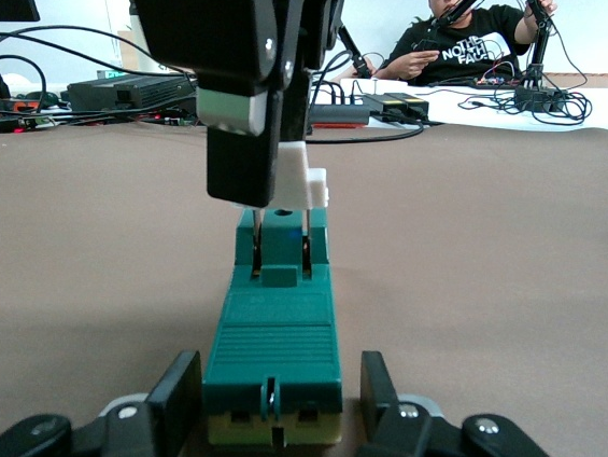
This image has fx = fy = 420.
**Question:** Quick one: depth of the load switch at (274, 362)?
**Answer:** 5.2 inches

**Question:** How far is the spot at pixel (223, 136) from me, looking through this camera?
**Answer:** 5.6 inches

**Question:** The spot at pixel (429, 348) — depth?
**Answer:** 7.1 inches

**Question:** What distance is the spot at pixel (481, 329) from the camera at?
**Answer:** 7.6 inches

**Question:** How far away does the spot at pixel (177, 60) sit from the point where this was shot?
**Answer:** 4.7 inches

